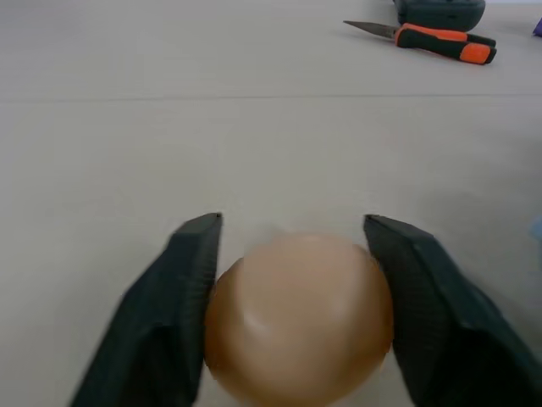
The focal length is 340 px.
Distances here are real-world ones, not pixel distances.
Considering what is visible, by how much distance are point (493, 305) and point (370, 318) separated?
0.077ft

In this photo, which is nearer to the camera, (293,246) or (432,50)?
(293,246)

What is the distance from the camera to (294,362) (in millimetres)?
65

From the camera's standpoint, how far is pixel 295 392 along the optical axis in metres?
0.065

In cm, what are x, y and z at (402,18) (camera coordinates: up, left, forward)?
(20.7, -14.6, 36.5)

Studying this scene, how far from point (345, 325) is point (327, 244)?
0.071 feet

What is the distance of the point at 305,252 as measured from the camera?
81 mm

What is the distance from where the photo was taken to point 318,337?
0.066 meters

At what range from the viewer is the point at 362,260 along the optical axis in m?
0.082

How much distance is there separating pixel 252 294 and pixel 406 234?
0.037m

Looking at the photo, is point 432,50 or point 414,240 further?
point 432,50

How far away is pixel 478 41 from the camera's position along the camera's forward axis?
316 millimetres

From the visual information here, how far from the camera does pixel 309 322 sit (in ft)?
0.222

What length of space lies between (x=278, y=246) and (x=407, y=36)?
0.328 m

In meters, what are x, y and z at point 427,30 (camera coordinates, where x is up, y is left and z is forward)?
(0.173, -0.155, 0.326)

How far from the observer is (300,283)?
0.074 metres

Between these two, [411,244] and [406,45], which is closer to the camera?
[411,244]

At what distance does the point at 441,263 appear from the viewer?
67mm

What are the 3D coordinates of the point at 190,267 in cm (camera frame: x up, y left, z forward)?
(-1.3, 1.6, 6.7)

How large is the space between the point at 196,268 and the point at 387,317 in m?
0.044

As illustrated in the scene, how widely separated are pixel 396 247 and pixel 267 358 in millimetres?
39
